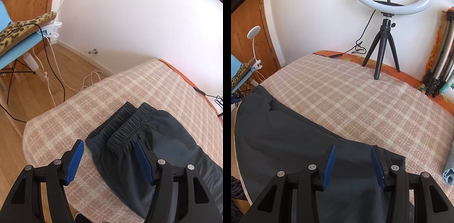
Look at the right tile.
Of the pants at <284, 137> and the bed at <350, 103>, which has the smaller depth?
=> pants
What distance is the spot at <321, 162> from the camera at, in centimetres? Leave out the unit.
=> 8.1
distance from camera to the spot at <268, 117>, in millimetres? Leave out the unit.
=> 239
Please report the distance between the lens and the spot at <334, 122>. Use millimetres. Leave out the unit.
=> 227
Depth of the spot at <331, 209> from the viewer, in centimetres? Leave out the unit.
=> 11.2
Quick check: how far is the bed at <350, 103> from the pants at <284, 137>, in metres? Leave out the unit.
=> 0.173
